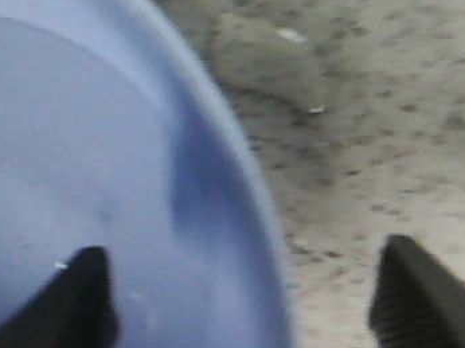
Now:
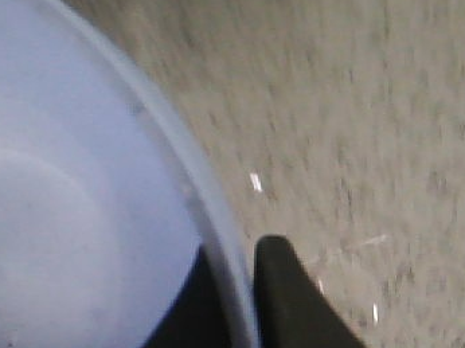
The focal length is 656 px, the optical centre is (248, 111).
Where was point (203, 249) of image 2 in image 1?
on the gripper
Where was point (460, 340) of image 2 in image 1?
[456, 104]
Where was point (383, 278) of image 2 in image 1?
[313, 34]
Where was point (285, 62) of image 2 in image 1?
out of view
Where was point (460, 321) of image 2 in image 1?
[450, 74]
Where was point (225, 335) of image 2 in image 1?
on the gripper
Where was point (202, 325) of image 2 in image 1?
on the gripper
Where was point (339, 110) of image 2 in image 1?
out of view
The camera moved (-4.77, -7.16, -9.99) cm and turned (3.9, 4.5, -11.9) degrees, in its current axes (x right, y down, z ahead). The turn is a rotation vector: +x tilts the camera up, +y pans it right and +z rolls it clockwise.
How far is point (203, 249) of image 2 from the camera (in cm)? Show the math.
In image 1: it moves with the camera, so can't triangulate
Depth ≈ 11.0 cm
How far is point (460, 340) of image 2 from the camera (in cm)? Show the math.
In image 1: (456, 104)
Lens distortion: small
Without the rotation = (456, 104) rotated by (-3.9, -4.5, 11.9) degrees = (394, 185)
Shift in y = 185 - 340 = -155 px
Pixels from centre = 185 - 111 = 74 px
Depth = (focal length · move down - pixels from centre · move ahead) / shift = (656 · (-7.16) - 74 · (-9.99)) / (-155) = (-4696.96 - (-739.26)) / (-155) = -3957.7 / (-155) = 25.5 cm
